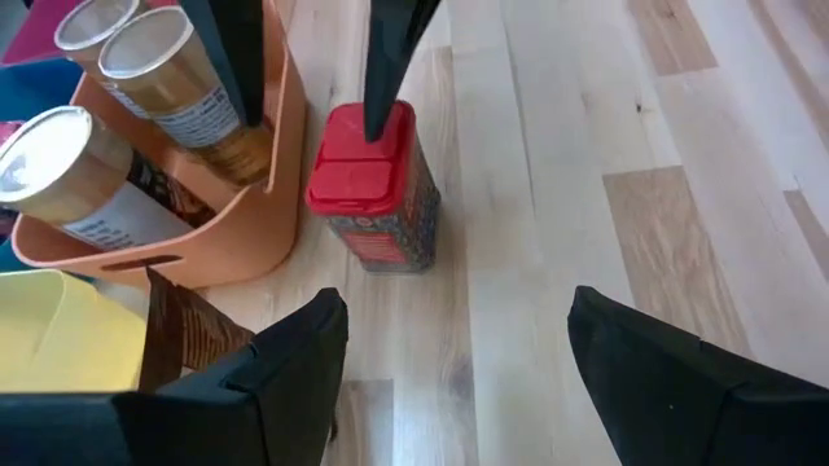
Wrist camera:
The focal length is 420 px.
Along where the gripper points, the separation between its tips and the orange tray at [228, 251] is one hundred twenty millimetres.
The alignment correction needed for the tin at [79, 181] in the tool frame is one hundred seventy-five millimetres left and twelve millimetres up.
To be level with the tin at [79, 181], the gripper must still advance one hundred two millimetres.
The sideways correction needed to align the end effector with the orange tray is one hundred seventeen millimetres left.
